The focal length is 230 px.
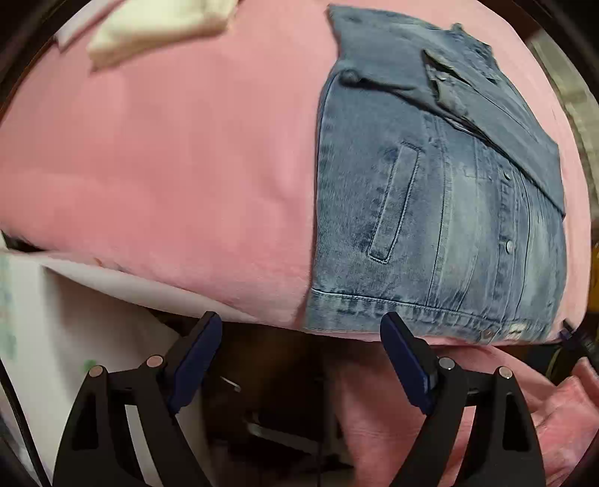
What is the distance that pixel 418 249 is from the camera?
20.8 cm

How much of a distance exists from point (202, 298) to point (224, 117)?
173 mm

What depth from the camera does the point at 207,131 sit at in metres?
0.188

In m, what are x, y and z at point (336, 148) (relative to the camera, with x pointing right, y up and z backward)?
(0.035, 0.096, -0.195)

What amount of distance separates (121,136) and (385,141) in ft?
0.945

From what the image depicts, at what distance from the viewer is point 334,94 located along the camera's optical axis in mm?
193

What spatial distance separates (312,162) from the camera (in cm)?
19.5

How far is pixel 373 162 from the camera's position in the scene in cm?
19.9

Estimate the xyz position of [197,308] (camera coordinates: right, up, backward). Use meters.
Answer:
(-0.092, -0.050, -0.195)

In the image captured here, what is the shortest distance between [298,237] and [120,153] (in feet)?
0.714

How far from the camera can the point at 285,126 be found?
193mm

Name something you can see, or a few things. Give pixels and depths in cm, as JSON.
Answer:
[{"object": "pink bed", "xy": [168, 168], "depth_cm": 18.7}]

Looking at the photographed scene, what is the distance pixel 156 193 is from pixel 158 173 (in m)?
0.020

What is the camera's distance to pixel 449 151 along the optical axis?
20.8 centimetres

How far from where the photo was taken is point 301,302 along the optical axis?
0.204 meters
